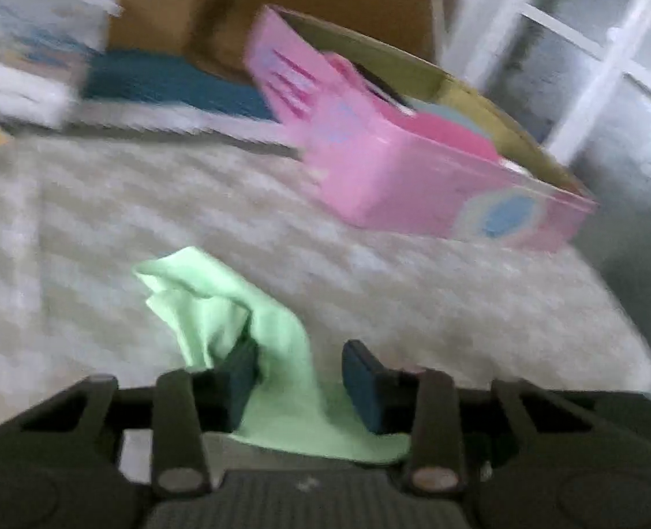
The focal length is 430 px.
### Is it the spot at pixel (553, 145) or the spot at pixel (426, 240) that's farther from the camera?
spot at pixel (553, 145)

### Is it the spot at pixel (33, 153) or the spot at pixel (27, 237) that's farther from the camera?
spot at pixel (33, 153)

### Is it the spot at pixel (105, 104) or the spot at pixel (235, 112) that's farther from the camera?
spot at pixel (235, 112)

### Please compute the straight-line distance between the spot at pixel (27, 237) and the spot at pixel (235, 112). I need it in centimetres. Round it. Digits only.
21

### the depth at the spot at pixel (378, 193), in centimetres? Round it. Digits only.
25

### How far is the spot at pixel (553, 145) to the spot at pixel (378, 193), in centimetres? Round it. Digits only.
43

